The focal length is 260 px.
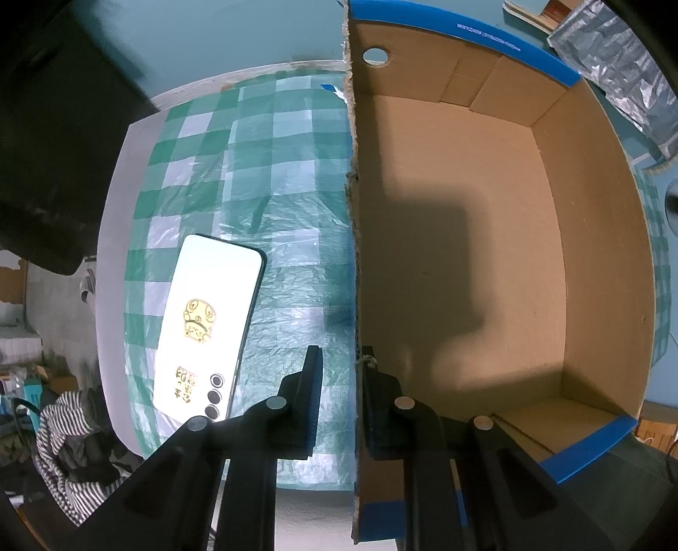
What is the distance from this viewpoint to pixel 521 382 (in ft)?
0.59

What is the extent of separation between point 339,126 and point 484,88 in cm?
14.9

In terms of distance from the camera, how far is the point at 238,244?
188 millimetres

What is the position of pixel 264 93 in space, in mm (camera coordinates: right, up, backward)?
(-74, 193, -203)

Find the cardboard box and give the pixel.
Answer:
[601,263]

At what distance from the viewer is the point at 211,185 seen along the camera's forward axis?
19.5cm

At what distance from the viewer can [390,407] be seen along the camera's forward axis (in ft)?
0.25

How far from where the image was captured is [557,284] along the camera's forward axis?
0.19 meters

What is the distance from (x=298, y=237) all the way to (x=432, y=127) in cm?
16.1

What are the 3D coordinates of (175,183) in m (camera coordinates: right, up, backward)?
(-0.152, 0.095, -0.196)

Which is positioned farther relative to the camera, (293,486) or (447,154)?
(447,154)

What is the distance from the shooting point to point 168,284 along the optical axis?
18.9 centimetres

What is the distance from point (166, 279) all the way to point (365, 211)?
17.6cm

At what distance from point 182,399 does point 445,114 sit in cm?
35.7

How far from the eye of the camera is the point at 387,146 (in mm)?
197

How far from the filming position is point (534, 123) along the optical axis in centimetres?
18.9

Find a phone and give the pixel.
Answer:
[207,335]
